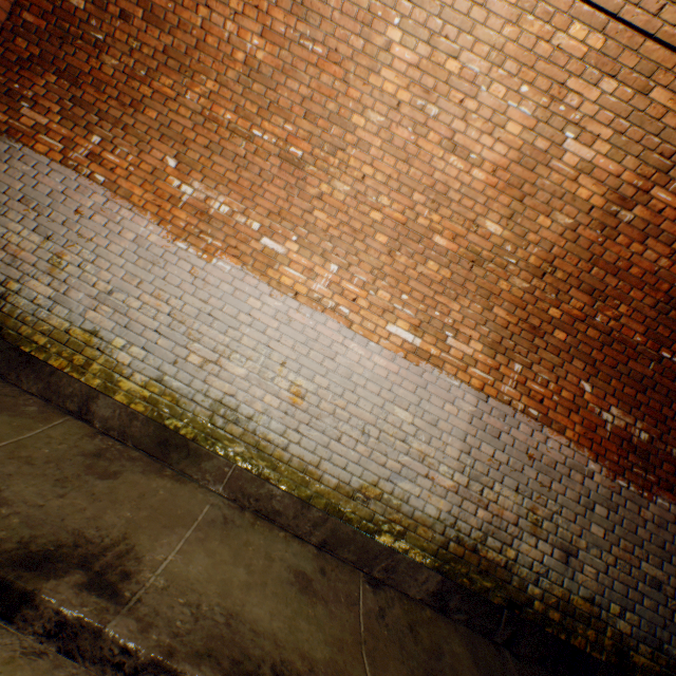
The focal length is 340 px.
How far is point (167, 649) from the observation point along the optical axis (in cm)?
132

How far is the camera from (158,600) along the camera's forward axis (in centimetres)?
156

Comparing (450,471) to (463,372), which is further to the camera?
(463,372)

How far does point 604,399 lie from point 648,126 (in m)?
2.59

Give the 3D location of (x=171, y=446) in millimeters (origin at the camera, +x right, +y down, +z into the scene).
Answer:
(-1335, 869, 2713)

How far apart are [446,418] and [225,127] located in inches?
150

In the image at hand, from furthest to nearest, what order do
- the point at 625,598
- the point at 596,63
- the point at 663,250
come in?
the point at 663,250
the point at 625,598
the point at 596,63

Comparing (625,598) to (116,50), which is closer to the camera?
(625,598)

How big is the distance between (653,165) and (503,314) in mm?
1814

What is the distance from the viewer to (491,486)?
316cm

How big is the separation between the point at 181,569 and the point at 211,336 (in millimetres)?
1848

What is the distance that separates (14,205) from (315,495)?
3889 mm

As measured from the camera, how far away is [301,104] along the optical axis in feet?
11.6

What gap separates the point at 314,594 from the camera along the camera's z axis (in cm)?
220

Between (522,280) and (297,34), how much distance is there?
3.37 meters

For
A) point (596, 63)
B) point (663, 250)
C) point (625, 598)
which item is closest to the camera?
point (596, 63)

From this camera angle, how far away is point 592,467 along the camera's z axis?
3.38 m

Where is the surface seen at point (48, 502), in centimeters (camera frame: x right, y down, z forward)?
(-156, 89, 182)

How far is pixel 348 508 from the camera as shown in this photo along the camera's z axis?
289cm

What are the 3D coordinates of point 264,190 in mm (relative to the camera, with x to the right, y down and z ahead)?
(-784, -1574, 3611)

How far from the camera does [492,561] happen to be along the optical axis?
2.96 m

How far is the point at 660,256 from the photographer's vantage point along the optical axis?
3424mm
